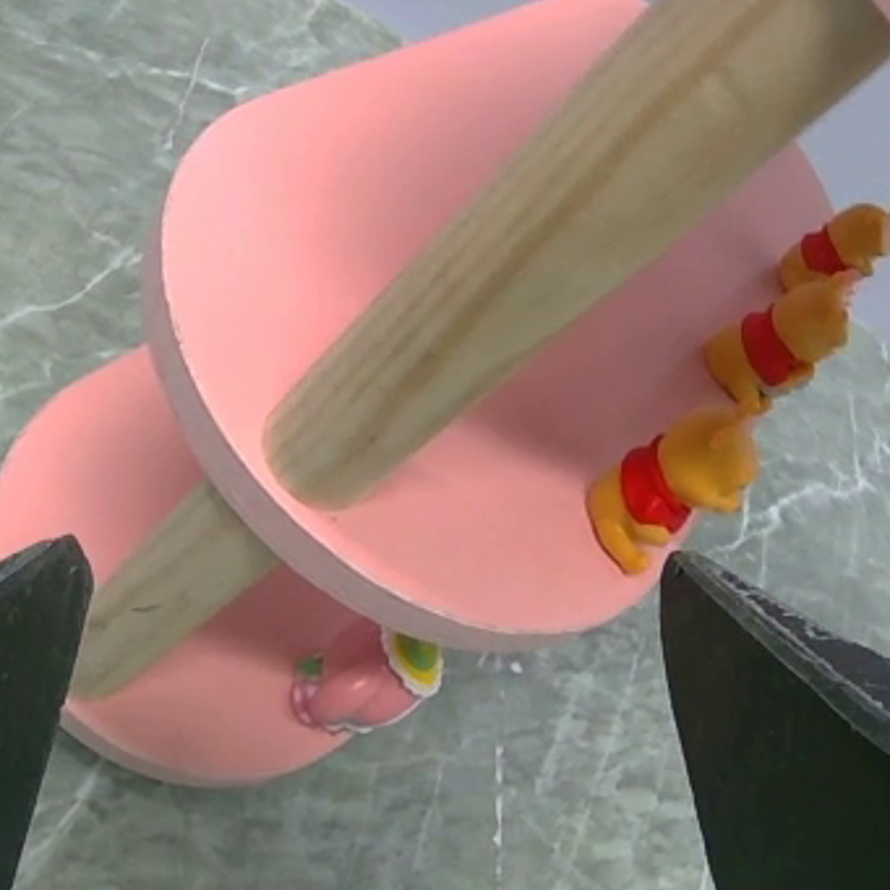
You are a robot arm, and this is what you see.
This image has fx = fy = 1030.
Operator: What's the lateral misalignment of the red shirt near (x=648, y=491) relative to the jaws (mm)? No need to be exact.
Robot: 68 to the right
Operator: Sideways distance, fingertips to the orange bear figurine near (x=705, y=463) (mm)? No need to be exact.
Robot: 80 to the right
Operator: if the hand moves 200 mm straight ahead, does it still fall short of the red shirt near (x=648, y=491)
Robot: No.
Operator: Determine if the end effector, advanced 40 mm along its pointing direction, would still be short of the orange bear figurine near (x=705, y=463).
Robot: Yes.
